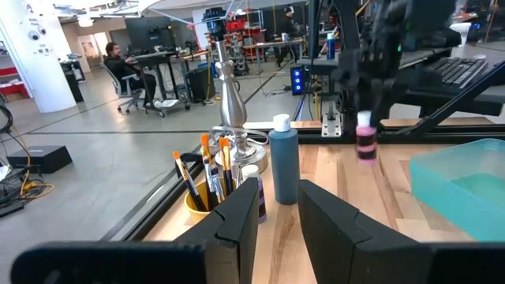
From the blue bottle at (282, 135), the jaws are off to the left as seen in the photo.
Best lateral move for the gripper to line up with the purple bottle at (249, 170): left.
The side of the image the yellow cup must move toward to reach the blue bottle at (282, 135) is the right.
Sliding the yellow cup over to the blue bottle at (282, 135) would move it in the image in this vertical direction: up.
